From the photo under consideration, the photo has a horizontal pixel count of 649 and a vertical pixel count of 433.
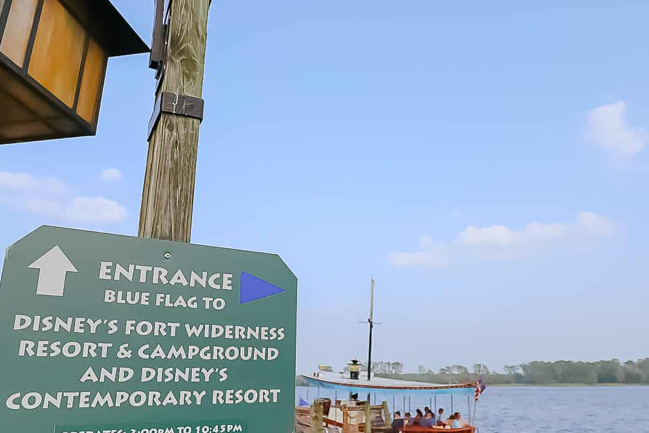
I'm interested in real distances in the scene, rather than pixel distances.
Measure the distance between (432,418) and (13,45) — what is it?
27.4 metres

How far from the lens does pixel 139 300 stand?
2.00 meters

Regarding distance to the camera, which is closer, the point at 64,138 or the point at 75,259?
the point at 75,259

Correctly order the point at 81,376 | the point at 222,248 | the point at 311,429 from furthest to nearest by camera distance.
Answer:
the point at 311,429
the point at 222,248
the point at 81,376

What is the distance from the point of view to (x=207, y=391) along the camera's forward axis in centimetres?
204

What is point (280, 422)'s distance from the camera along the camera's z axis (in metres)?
2.16

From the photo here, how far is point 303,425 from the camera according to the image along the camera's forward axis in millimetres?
23111

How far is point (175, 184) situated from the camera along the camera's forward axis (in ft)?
7.72

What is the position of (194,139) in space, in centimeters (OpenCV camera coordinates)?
(-59, -35, 243)

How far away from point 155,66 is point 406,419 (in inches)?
1082

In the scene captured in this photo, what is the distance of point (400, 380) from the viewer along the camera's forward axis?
27.0m

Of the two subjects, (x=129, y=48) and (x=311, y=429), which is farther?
(x=311, y=429)

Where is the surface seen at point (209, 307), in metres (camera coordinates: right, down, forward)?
(-0.46, 0.37, 2.13)

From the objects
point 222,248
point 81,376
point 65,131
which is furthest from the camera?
point 65,131

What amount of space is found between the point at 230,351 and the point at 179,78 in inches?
49.9

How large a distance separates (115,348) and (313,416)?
64.8ft

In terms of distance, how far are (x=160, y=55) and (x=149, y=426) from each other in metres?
1.66

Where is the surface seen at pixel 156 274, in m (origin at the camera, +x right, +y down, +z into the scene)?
(-0.65, 0.23, 2.06)

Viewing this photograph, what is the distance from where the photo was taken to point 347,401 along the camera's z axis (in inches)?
946

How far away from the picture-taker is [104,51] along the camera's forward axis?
2.78 metres

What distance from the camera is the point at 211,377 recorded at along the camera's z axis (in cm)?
205

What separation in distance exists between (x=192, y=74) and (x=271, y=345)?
1.31 metres
